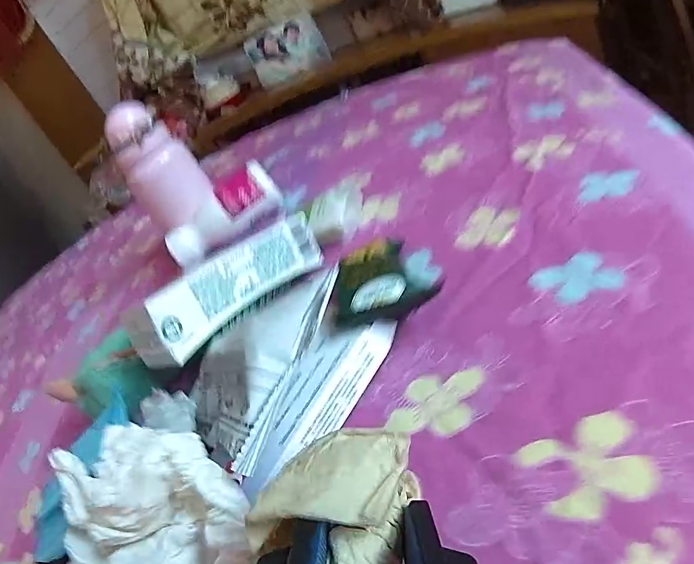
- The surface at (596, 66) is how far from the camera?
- 43.2 centimetres
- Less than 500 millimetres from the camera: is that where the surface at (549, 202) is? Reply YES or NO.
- YES
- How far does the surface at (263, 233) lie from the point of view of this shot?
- 27.2 centimetres
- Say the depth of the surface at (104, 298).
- 51.1 centimetres
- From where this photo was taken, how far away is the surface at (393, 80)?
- 66.3 centimetres
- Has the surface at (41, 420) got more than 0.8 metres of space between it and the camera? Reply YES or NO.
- NO
